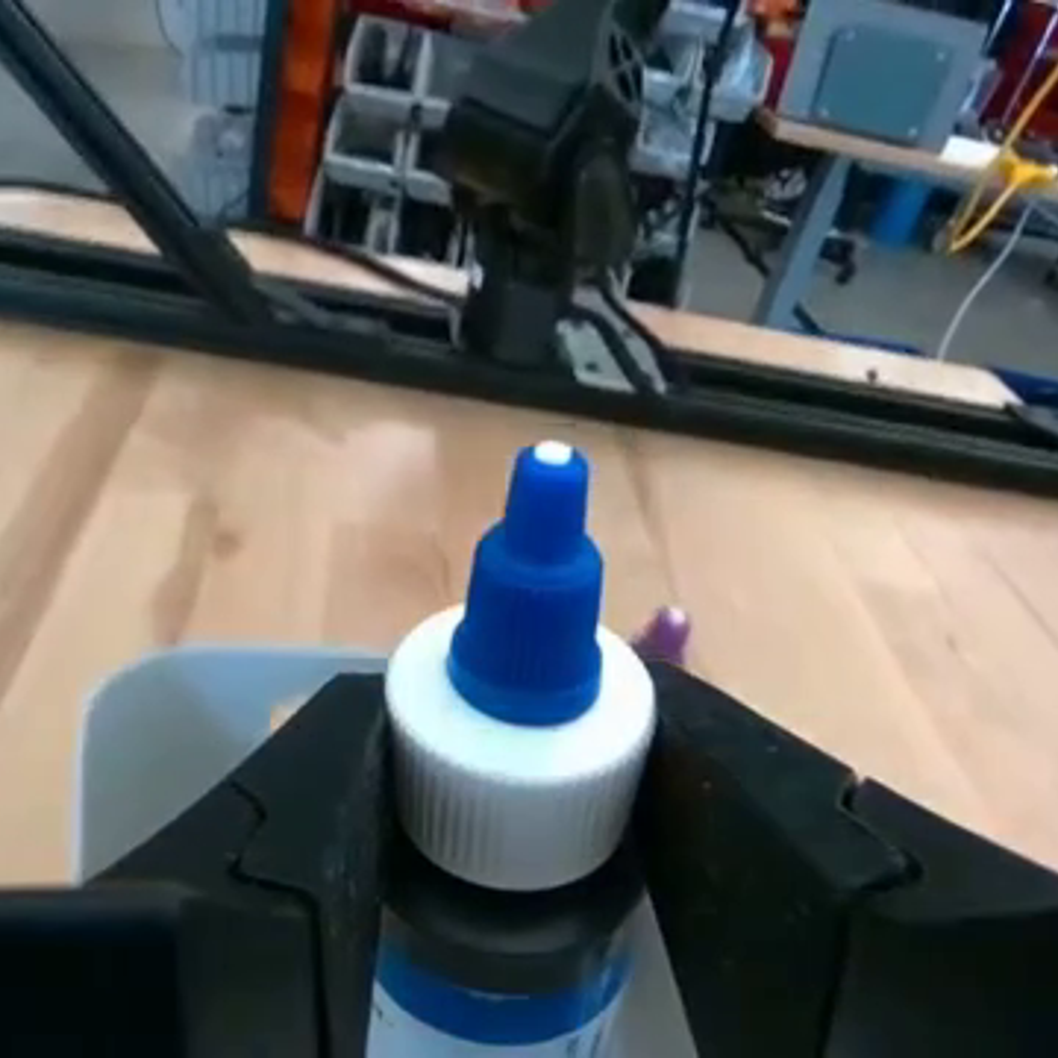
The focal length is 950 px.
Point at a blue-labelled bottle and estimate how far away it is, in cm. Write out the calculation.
Position in the image: (518, 686)
Edges: (394, 746), (644, 757)
Size in pixels = √((644 - 394)² + (757 - 746)²) = 250 px
True size ≈ 2.3 cm
Depth = focal length · true size / size in pixels = 950 · 2.3 / 250 = 8.7 cm
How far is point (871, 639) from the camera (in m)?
0.396
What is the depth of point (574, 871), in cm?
8.9
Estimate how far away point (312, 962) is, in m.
0.062
